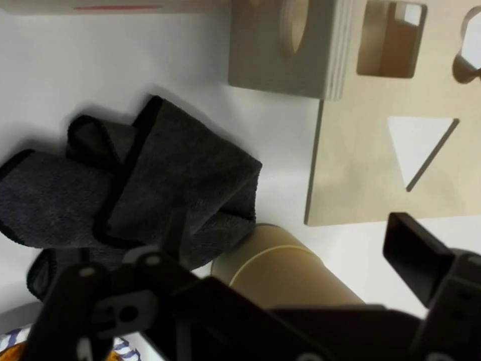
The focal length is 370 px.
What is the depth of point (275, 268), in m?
0.271
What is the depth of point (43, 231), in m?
0.257
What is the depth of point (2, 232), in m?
0.254
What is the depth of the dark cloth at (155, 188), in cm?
28.6
